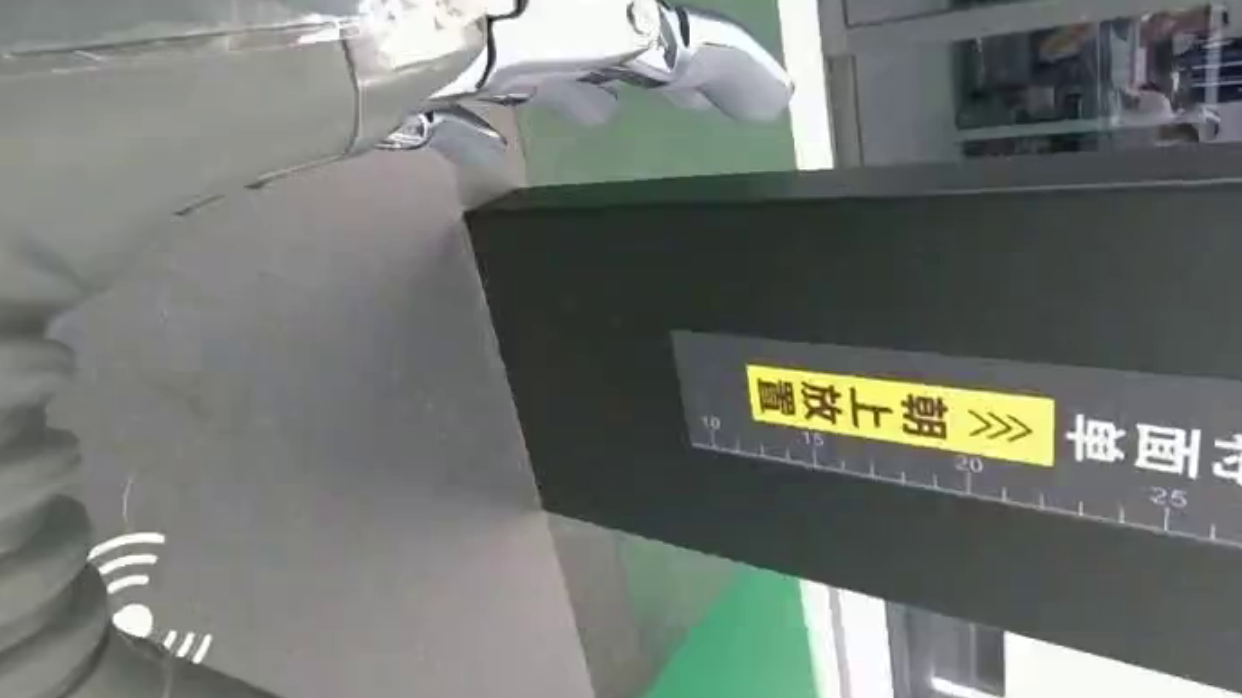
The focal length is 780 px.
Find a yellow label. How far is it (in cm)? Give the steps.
Location: (932, 417)
Opposite edges: (750, 389), (1052, 433)
Apparent span = sqrt((1052 - 750)^2 + (433 - 389)^2) = 305 px
Real span: about 9.1 cm
Distance = focal length * real span / apparent span = 780 * 9.1 / 305 = 23.3 cm
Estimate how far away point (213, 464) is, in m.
0.239
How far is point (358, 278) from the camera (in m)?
0.281
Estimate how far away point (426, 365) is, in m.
0.309
